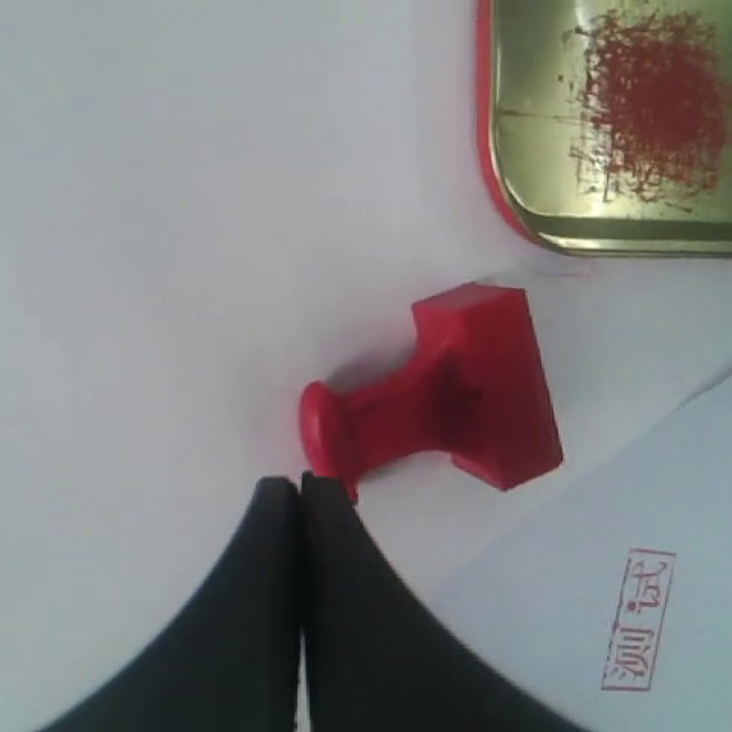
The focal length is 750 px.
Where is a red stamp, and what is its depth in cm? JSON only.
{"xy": [636, 629], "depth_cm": 21.1}
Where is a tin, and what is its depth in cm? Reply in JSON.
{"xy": [630, 110], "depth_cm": 19.9}
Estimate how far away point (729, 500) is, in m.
0.224
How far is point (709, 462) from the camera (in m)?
0.220
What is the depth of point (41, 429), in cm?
14.5
